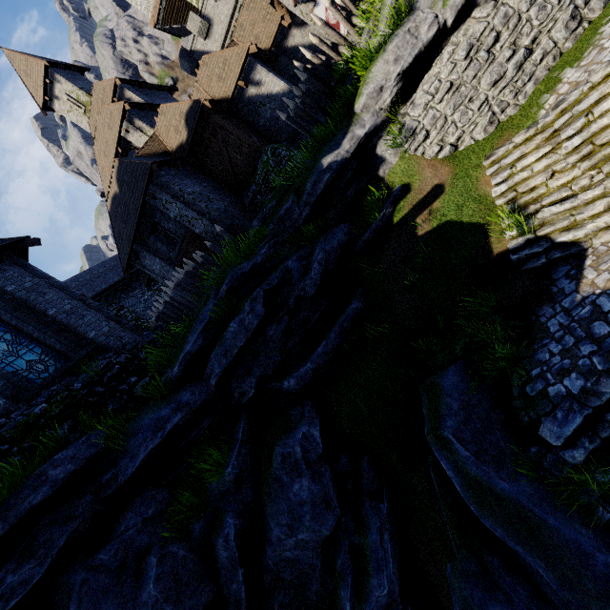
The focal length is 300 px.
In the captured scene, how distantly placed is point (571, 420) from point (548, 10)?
1016cm

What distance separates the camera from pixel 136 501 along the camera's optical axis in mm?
7328

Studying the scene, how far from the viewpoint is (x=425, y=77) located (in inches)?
368

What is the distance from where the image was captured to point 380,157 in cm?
1028

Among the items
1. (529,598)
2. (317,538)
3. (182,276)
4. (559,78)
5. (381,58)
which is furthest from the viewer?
(182,276)

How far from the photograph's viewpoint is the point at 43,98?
84.9ft

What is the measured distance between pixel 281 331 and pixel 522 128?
28.6 ft

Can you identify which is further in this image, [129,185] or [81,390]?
[129,185]

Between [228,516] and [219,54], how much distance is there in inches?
878

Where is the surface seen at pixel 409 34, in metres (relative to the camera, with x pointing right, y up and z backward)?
(3.00, 7.78, -8.78)

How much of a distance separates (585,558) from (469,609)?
70.6 inches

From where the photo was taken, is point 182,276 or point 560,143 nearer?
point 560,143

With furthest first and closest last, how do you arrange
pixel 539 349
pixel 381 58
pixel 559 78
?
pixel 381 58, pixel 559 78, pixel 539 349

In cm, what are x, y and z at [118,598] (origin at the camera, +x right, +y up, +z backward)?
(-388, -610, -634)

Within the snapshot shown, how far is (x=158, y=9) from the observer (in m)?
34.7

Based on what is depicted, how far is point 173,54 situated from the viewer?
72.9m

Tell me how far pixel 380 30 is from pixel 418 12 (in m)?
1.17

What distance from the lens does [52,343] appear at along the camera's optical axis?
995cm

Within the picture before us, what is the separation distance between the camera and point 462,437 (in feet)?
18.2

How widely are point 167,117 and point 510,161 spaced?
58.0ft

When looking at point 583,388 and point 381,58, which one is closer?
point 583,388

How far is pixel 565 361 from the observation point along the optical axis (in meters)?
5.62

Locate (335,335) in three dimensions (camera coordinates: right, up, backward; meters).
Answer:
(0.89, -0.89, -9.06)
